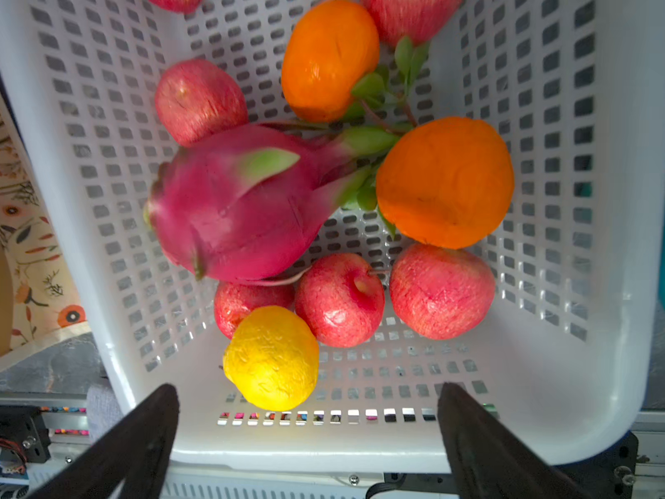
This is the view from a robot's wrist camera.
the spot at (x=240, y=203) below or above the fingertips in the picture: above
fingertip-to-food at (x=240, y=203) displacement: 1in left, 2in up, 3in forward
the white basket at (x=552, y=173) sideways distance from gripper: 5in right
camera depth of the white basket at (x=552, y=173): 5in
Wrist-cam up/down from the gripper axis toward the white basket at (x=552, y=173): up
